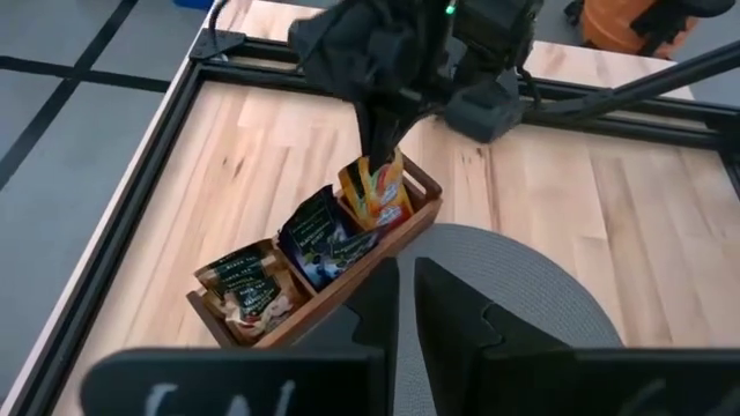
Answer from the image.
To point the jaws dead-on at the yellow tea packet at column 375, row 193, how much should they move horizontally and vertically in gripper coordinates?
0.9 centimetres to the left, then 5.0 centimetres down

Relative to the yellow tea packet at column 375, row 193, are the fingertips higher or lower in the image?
lower

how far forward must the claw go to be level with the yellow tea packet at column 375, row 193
24.5 centimetres

